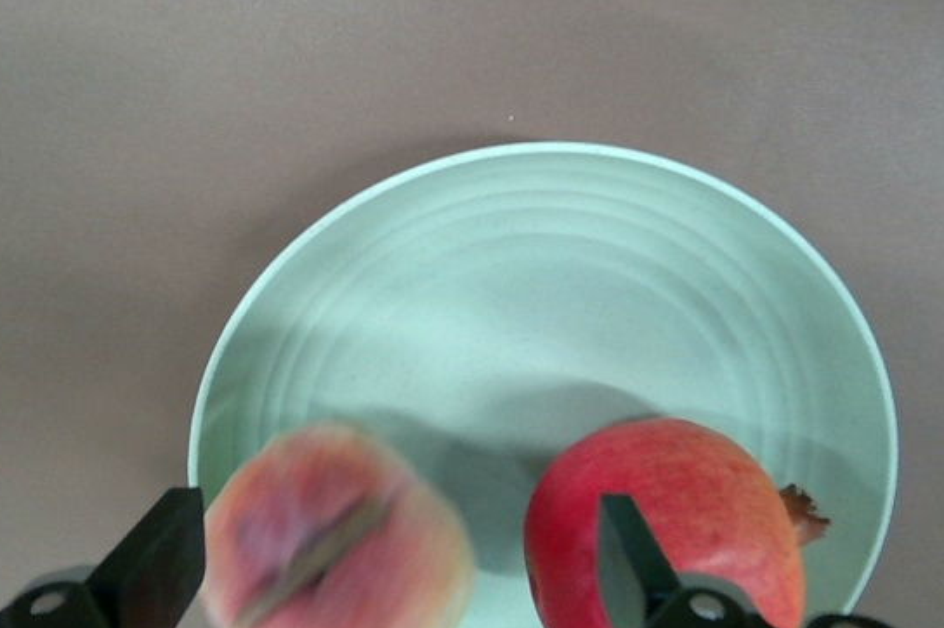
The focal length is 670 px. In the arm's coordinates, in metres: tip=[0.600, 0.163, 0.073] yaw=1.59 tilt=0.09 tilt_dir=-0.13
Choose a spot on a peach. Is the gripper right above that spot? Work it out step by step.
Peach: pixel (339, 559)
Going straight down, the gripper lands at: (419, 395)
Offset right in the image ~ -0.019 m
Offset up in the image ~ -0.026 m
Image right, in the arm's axes = (cos(yaw), sin(yaw)) = (cos(1.59), sin(1.59)) = (-0.019, 1.000)
Image up, in the arm's axes = (-sin(yaw), cos(yaw)) = (-1.000, -0.019)
Move = offset right * image right + offset up * image up = -0.019 * (-0.019, 1.000) + (-0.026) * (-1.000, -0.019) = (0.026, -0.019) m
New position = tip + move = (0.600, 0.163) + (0.026, -0.019) = (0.626, 0.144) m
Length of the move = sqrt(0.026**2 + (-0.019)**2) = 0.032 m
Lined up (within 0.02 m)? 0.032 >= 0.02, so no
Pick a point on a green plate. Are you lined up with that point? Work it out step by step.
Green plate: pixel (509, 299)
Going straight down, the gripper lands at: (419, 395)
Offset right in the image ~ 0.031 m
Offset up in the image ~ 0.033 m
Image right, in the arm's axes = (cos(yaw), sin(yaw)) = (cos(1.59), sin(1.59)) = (-0.019, 1.000)
Image up, in the arm's axes = (-sin(yaw), cos(yaw)) = (-1.000, -0.019)
Move = offset right * image right + offset up * image up = 0.031 * (-0.019, 1.000) + 0.033 * (-1.000, -0.019) = (-0.034, 0.030) m
New position = tip + move = (0.600, 0.163) + (-0.034, 0.030) = (0.566, 0.193) m
Length of the move = sqrt((-0.034)**2 + 0.030**2) = 0.045 m
Lined up (within 0.02 m)? 0.045 >= 0.02, so no
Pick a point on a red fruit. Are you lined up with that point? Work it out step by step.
Red fruit: pixel (710, 503)
Going straight down, the gripper lands at: (419, 395)
Offset right in the image ~ 0.077 m
Offset up in the image ~ -0.004 m
Image right, in the arm's axes = (cos(yaw), sin(yaw)) = (cos(1.59), sin(1.59)) = (-0.019, 1.000)
Image up, in the arm's axes = (-sin(yaw), cos(yaw)) = (-1.000, -0.019)
Move = offset right * image right + offset up * image up = 0.077 * (-0.019, 1.000) + (-0.004) * (-1.000, -0.019) = (0.003, 0.077) m
New position = tip + move = (0.600, 0.163) + (0.003, 0.077) = (0.603, 0.240) m
Length of the move = sqrt(0.003**2 + 0.077**2) = 0.077 m
Lined up (within 0.02 m)? 0.077 >= 0.02, so no
